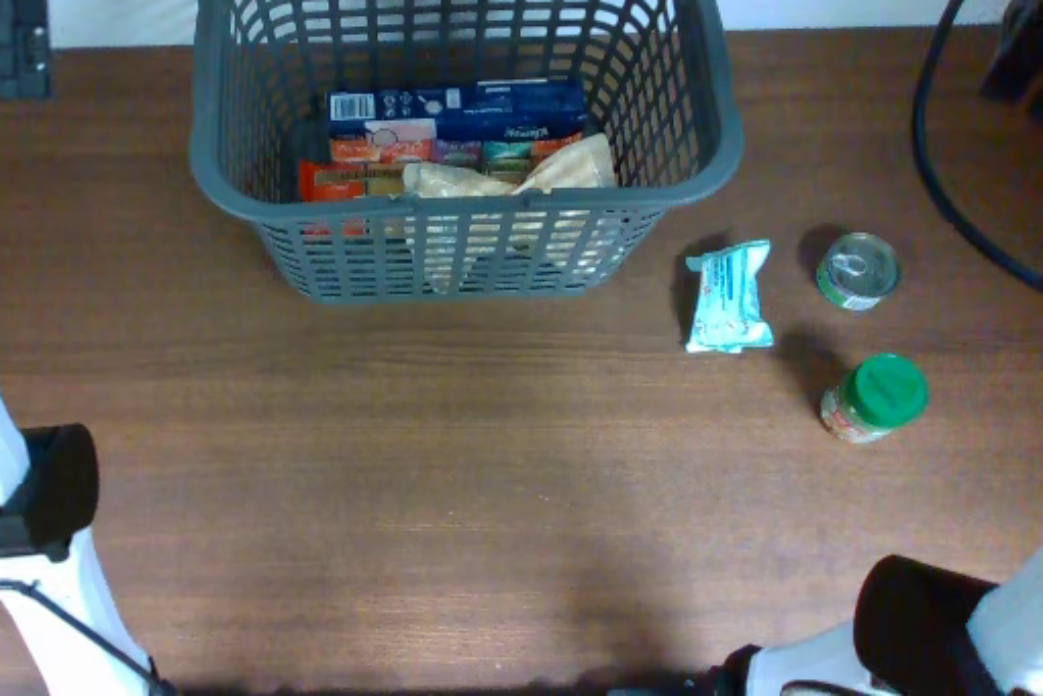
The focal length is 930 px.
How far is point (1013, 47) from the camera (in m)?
0.475
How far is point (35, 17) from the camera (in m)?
0.577
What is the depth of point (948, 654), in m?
0.417
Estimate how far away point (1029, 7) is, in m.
0.466
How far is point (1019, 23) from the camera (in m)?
0.472
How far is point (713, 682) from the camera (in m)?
0.711
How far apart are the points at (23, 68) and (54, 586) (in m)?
0.319
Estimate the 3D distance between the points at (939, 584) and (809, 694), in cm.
16.5
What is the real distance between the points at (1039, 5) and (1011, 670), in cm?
31.9
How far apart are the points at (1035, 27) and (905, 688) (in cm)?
33.4
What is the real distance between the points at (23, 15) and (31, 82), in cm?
4.0
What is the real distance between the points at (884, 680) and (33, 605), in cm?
47.9
